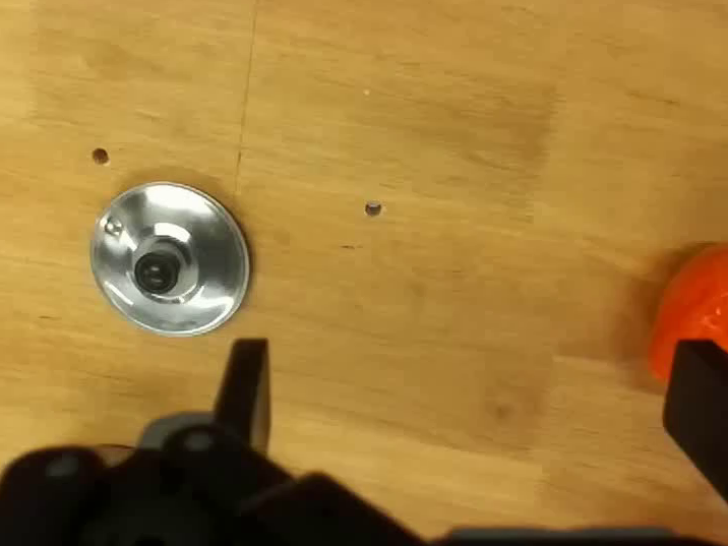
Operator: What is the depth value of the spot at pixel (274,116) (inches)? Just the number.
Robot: 16.2
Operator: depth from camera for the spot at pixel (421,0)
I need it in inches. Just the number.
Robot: 15.2
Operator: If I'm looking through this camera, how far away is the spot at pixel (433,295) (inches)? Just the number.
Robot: 17.3
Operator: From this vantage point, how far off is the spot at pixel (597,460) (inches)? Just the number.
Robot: 18.5
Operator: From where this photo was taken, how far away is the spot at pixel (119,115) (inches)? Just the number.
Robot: 16.4
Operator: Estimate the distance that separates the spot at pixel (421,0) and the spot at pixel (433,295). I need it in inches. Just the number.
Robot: 6.4
